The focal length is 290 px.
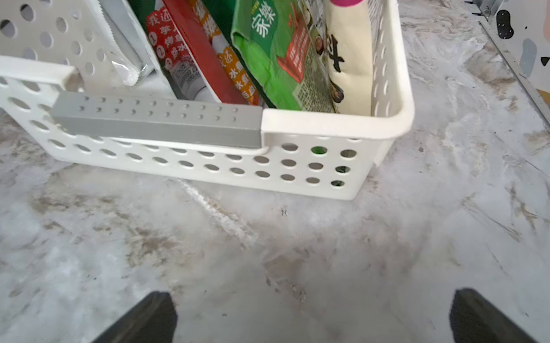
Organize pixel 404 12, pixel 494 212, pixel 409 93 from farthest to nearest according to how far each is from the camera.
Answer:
pixel 404 12, pixel 494 212, pixel 409 93

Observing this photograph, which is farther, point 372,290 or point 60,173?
point 60,173

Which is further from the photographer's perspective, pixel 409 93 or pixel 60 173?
pixel 60 173

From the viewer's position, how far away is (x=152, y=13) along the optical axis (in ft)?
0.498

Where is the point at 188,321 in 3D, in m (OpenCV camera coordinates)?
(-0.040, 0.067, 0.159)

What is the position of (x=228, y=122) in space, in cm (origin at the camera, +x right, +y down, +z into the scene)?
(-1.7, -1.9, 11.8)

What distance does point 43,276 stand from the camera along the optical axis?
17.2 cm

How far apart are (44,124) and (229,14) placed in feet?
0.369

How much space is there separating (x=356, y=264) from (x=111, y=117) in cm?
13.8

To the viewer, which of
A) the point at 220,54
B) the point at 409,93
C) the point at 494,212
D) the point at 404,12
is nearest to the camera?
the point at 409,93

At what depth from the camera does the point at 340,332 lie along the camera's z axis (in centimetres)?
15.4

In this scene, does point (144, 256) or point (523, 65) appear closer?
point (144, 256)

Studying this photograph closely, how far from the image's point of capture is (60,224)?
0.186 meters

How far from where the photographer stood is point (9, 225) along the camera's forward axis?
0.186 m

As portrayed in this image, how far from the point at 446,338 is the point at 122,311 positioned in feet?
0.533

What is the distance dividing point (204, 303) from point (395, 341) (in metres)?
0.097

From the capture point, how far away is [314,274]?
0.552ft

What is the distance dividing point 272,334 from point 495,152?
0.662ft

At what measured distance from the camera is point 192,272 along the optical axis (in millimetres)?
170

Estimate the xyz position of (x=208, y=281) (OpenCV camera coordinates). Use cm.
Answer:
(-3.3, 5.3, 16.8)

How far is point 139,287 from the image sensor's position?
6.60 inches

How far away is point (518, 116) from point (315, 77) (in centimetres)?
20.2

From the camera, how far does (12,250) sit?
179 mm
